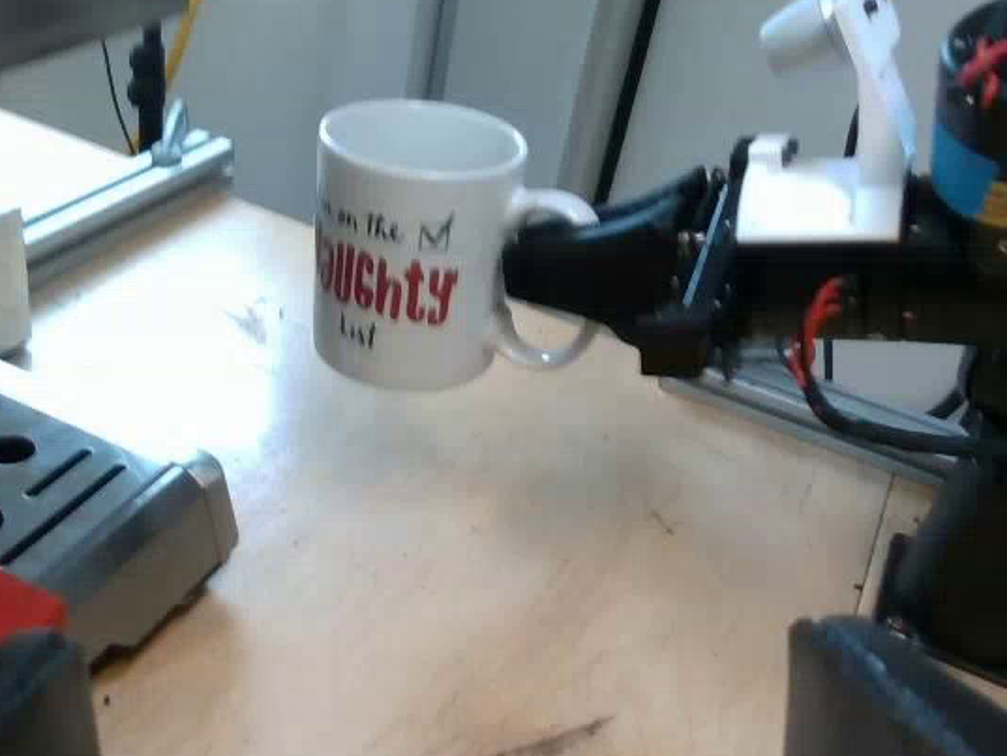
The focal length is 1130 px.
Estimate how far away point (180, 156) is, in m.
0.728
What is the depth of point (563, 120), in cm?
142.2
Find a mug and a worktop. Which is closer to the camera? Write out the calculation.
Mug: pixel (407, 256), depth: about 42.5 cm
Worktop: pixel (557, 593), depth: about 49.7 cm
Comparison: 42.5 < 49.7
Closer to the camera: mug
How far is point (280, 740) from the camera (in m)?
0.413
